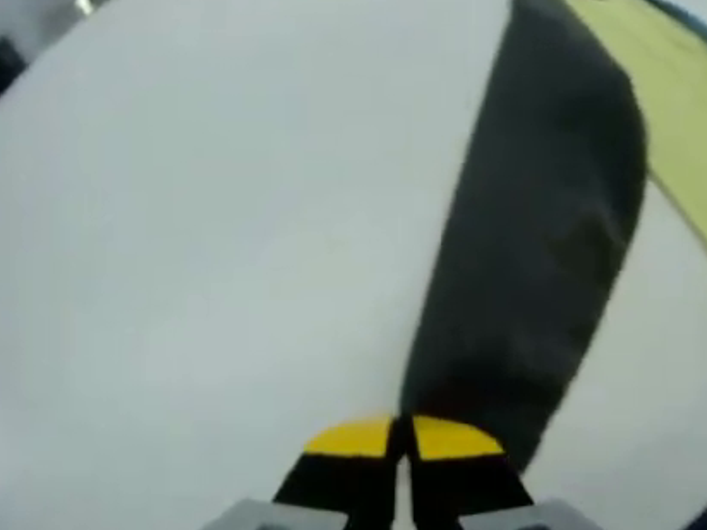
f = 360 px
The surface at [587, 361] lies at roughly 15 centimetres from the camera.
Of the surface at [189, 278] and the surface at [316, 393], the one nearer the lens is the surface at [316, 393].
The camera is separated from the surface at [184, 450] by 17 centimetres.
